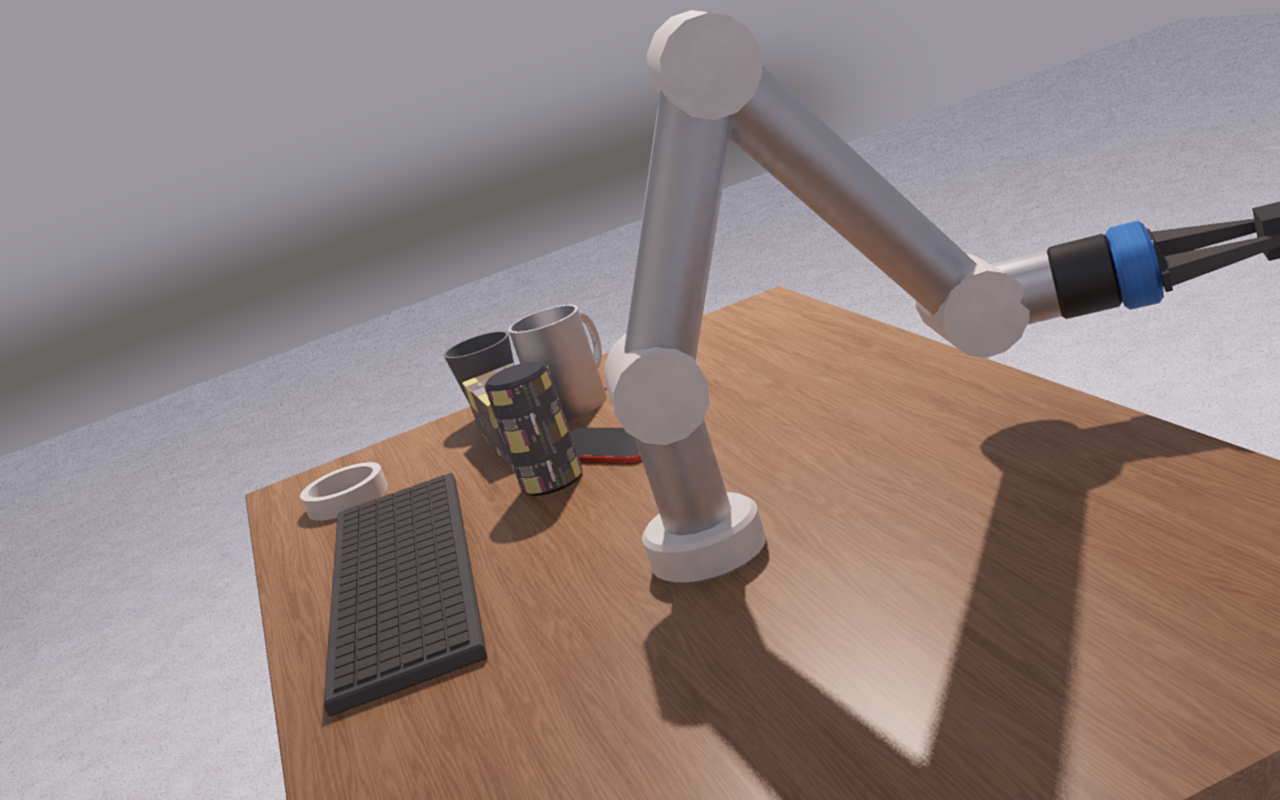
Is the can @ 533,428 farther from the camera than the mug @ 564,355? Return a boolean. False
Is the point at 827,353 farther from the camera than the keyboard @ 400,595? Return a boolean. True
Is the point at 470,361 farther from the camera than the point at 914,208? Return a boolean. True
